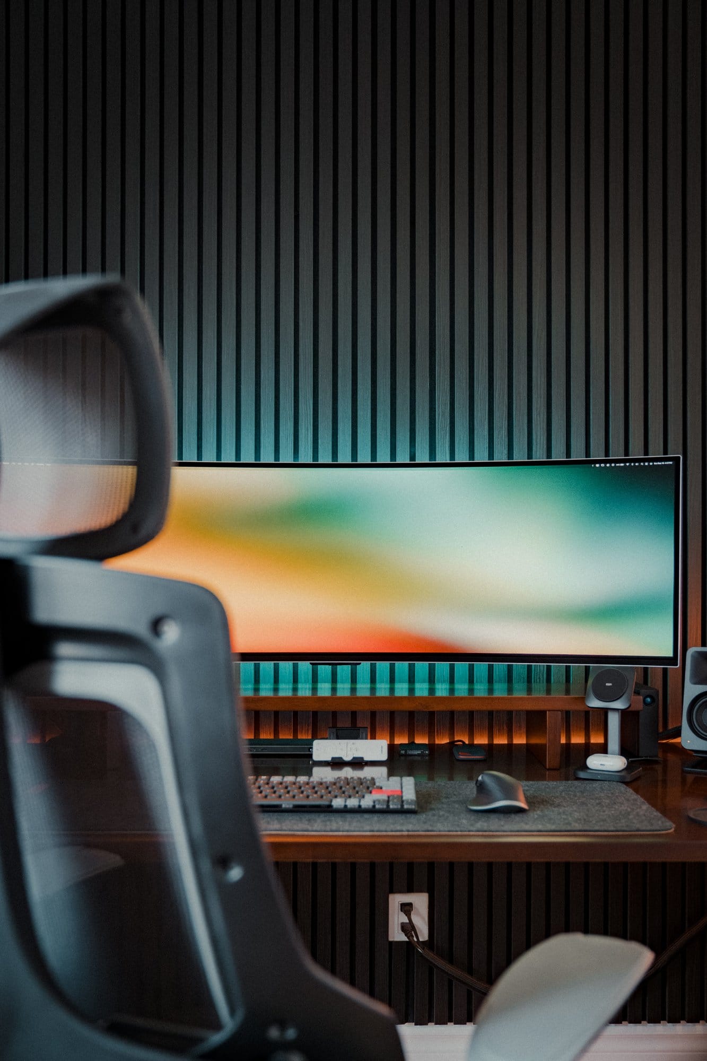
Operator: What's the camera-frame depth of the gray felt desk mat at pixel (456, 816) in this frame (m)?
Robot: 1.575 m.
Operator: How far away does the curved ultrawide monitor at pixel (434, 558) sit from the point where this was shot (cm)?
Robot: 192.2 cm.
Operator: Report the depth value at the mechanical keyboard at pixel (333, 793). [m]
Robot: 1.621 m.
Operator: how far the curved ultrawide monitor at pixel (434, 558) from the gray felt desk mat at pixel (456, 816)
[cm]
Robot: 52.1 cm.
